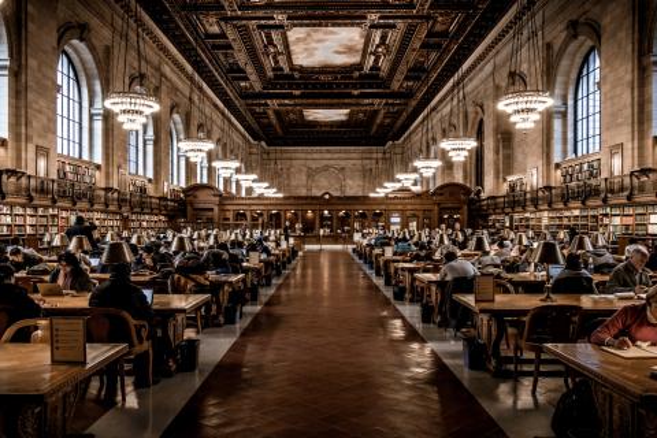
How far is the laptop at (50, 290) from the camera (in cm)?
630.5
